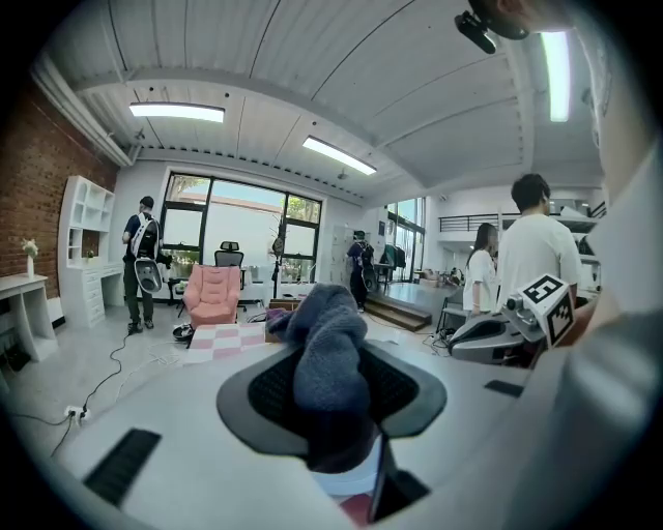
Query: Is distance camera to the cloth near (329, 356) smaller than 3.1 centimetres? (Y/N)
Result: N
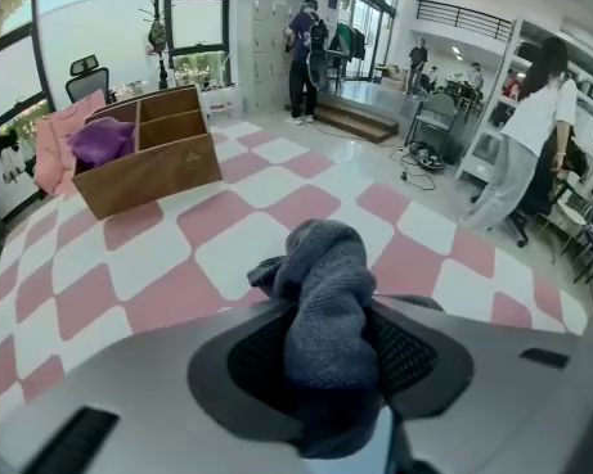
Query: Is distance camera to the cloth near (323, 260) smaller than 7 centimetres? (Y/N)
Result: N
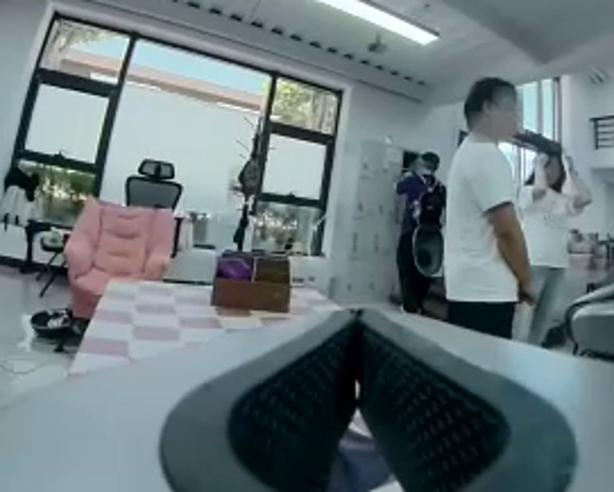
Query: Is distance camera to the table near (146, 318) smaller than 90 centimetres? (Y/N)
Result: Y
